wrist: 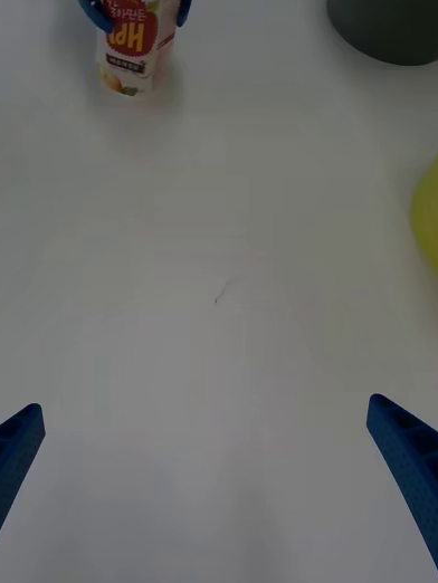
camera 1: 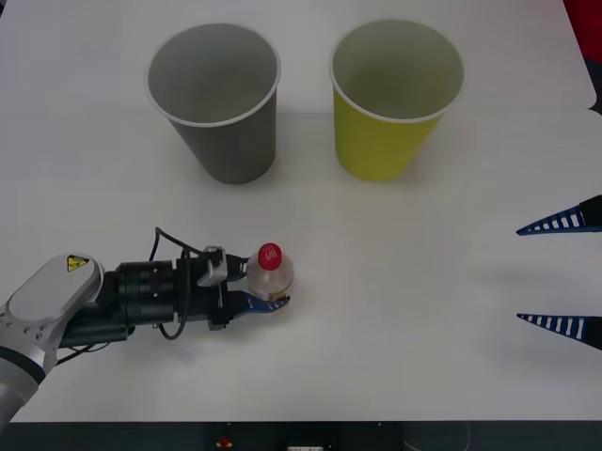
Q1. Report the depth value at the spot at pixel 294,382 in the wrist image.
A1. About 0.333m

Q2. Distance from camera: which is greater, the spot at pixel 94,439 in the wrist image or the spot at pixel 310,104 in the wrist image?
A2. The spot at pixel 310,104 in the wrist image

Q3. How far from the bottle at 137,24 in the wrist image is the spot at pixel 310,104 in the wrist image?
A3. About 0.191m

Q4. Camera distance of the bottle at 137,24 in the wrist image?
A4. About 0.330m

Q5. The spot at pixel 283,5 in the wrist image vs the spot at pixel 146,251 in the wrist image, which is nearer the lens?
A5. The spot at pixel 146,251 in the wrist image

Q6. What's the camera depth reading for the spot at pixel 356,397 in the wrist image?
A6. About 0.337m

